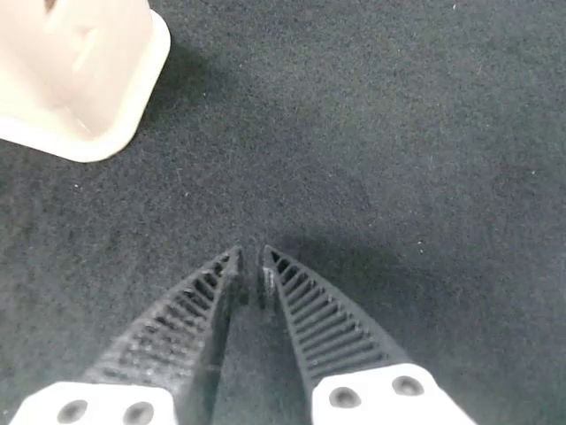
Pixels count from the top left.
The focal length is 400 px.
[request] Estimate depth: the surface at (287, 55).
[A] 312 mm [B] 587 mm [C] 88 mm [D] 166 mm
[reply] [D]
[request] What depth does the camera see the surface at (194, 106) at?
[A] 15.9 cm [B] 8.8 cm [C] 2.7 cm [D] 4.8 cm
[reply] [A]
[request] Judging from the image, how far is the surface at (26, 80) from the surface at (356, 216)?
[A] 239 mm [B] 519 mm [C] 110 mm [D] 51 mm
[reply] [C]
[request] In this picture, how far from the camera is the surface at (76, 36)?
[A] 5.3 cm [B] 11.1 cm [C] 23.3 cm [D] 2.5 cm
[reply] [B]
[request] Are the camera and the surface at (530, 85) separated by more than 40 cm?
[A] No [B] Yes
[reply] [A]
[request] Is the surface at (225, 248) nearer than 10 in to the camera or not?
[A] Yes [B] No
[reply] [A]
